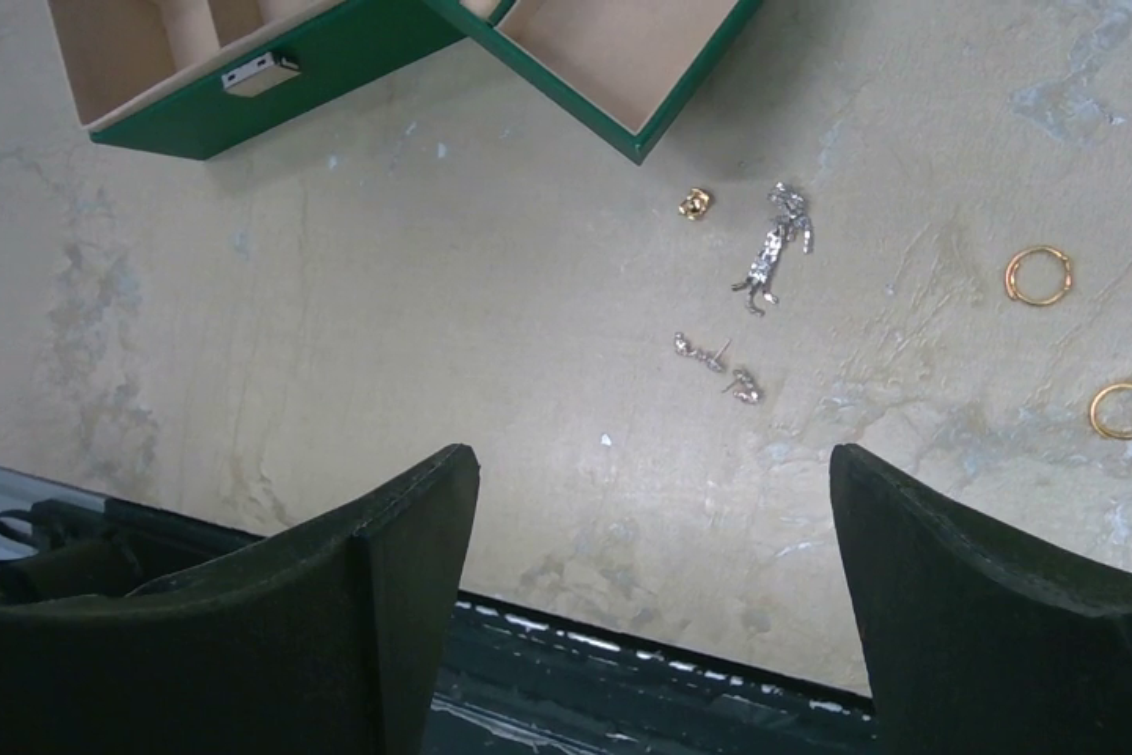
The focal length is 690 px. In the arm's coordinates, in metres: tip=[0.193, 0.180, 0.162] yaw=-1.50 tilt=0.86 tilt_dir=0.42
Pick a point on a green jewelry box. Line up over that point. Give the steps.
Green jewelry box: at (194, 71)
Going straight down, the gripper lands at: (787, 389)
Gap right in the picture ≈ -0.254 m
Gap up in the picture ≈ 0.141 m
Picture right, in the arm's axes = (cos(yaw), sin(yaw)) = (cos(-1.50), sin(-1.50)) = (0.071, -0.997)
Picture up, in the arm's axes = (-sin(yaw), cos(yaw)) = (0.997, 0.071)
Move = gap right · picture right + gap up · picture up = -0.254 · (0.071, -0.997) + 0.141 · (0.997, 0.071) = (0.123, 0.263) m
Target = tip + move = (0.193, 0.180) + (0.123, 0.263) = (0.316, 0.443) m
Distance to move = √(0.123² + 0.263²) = 0.290 m
Lined up to begin with (within 0.02 m)? 0.290 ≥ 0.02, so no
